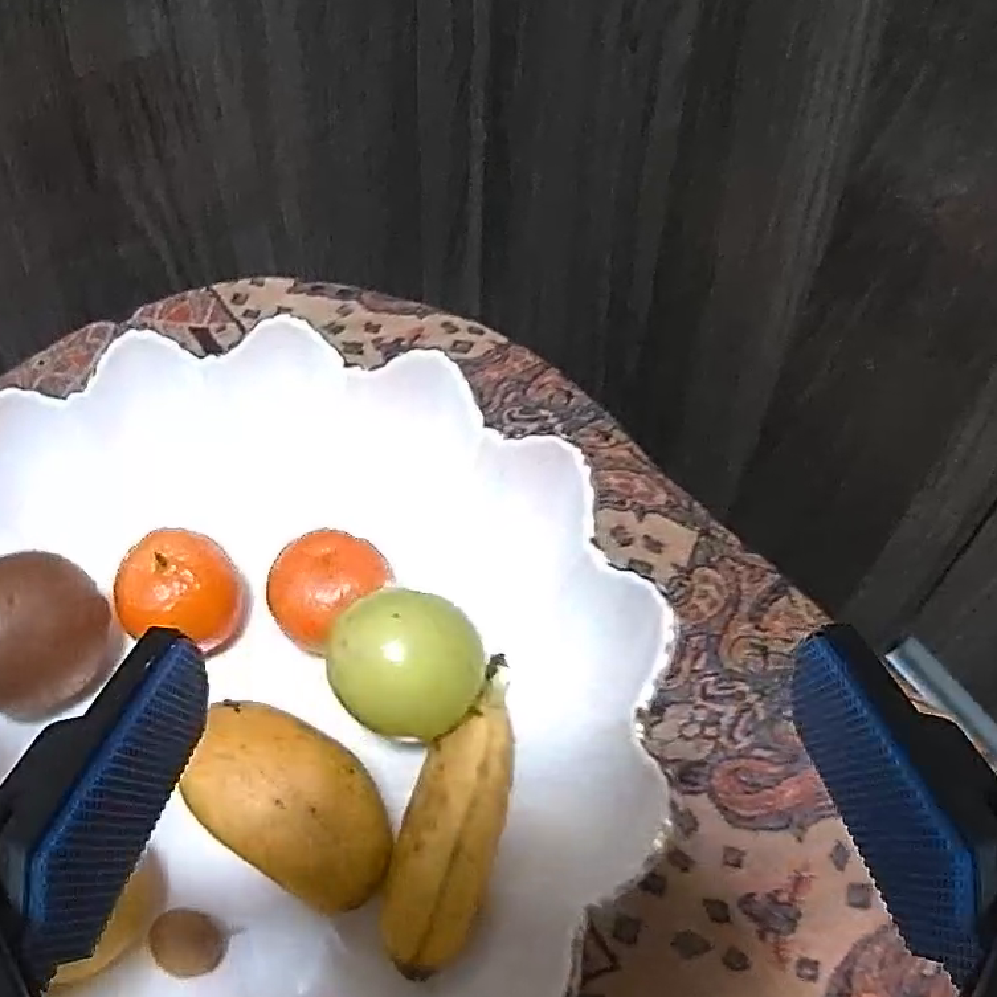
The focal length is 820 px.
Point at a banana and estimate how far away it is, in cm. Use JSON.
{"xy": [453, 824], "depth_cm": 21.3}
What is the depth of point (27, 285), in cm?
41.1
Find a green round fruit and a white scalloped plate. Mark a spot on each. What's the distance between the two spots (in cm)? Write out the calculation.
Green round fruit: at (401, 656), depth ≈ 23.0 cm
White scalloped plate: at (269, 441), depth ≈ 31.2 cm
Difference across the image ≈ 8.5 cm
Depth difference = 31.2 − 23.0 = 8.2 cm
Distance = √(difference across the image² + depth difference²) = √(8.5² + 8.2²) = 11.8 cm
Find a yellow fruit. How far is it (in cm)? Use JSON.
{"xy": [284, 793], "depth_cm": 21.2}
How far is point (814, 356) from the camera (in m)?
0.34
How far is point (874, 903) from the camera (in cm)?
21.9
